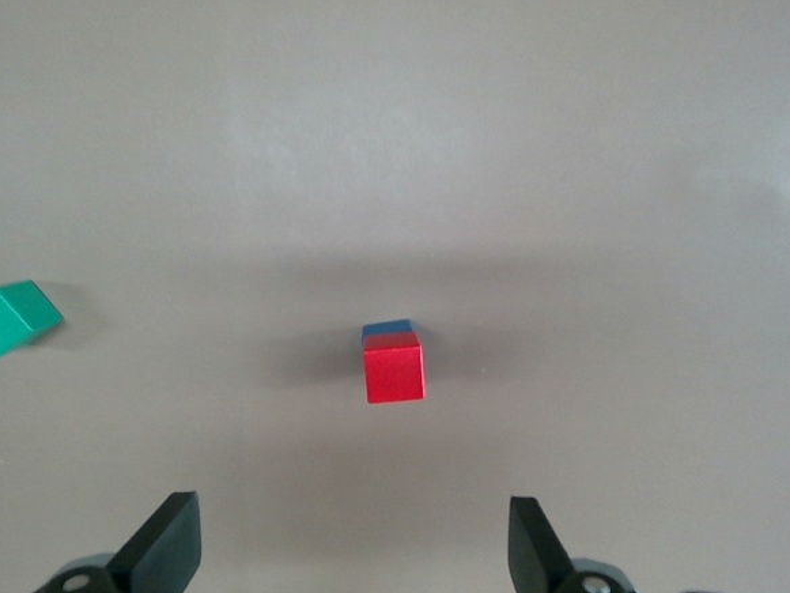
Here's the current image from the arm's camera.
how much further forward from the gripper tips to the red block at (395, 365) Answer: 28.2 cm
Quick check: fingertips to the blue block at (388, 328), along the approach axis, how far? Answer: 35.1 cm
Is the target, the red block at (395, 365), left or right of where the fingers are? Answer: right
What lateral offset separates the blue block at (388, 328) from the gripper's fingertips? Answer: right: 0.9 cm
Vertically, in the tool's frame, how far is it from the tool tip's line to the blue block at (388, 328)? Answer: up: 0.6 cm
